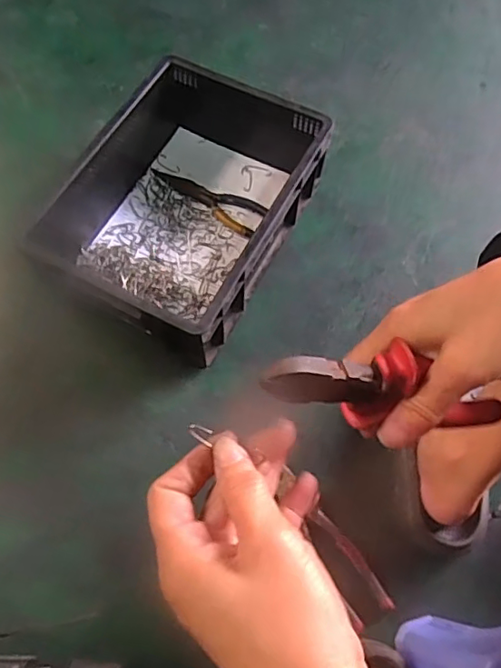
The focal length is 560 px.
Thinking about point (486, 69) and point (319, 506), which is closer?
point (319, 506)

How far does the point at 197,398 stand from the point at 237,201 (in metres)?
0.284

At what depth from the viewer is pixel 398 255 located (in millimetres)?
736

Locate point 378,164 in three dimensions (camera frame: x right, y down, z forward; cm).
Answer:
(18.5, -24.3, 80.1)

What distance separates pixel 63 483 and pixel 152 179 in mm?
423

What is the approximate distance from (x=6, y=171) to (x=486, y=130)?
708 millimetres

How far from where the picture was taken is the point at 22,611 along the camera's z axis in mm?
558

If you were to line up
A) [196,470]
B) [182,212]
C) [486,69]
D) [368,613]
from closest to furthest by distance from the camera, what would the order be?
[196,470] < [368,613] < [182,212] < [486,69]

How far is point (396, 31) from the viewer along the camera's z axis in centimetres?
90.8

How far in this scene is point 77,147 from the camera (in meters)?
0.819

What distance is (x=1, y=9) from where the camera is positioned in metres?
0.973

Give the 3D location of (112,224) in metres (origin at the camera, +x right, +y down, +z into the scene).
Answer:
(-0.186, -0.148, 0.751)

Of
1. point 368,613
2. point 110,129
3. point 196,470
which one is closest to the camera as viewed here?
point 196,470

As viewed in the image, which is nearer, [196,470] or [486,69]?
[196,470]

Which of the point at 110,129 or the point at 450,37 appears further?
the point at 450,37

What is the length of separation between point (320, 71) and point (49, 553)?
0.753 metres

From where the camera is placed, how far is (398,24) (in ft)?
3.014

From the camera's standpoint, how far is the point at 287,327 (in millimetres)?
680

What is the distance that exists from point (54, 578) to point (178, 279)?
0.367 metres

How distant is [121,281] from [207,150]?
25.2cm

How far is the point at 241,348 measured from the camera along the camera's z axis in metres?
0.663

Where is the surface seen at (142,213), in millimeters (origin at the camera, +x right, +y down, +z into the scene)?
(-149, -165, 762)

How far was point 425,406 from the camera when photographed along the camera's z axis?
0.885ft
